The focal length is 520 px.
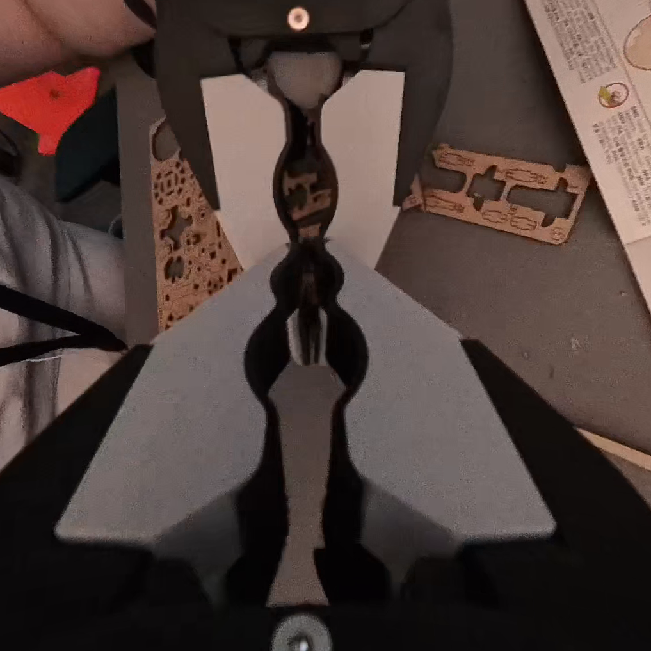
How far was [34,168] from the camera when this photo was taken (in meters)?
1.984

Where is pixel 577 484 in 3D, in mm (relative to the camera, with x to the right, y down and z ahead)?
(34, 21, 73)

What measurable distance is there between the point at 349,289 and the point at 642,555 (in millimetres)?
66

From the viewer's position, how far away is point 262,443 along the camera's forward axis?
0.077 metres

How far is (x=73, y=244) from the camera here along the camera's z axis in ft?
1.492

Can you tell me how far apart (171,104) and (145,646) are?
0.482 ft

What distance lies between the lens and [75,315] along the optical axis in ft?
1.320

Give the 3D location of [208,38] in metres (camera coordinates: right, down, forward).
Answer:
(-0.035, -0.087, 0.148)

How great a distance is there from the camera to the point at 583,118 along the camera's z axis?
0.582ft

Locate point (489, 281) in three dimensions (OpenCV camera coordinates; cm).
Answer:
(6.5, -1.9, 20.9)

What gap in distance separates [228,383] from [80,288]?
408 mm

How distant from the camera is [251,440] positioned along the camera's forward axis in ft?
0.255

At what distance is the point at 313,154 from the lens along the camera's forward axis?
0.253m

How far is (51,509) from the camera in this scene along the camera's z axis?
0.223 ft

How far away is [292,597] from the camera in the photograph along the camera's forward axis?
0.816 ft

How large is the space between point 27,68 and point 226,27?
13.21 inches
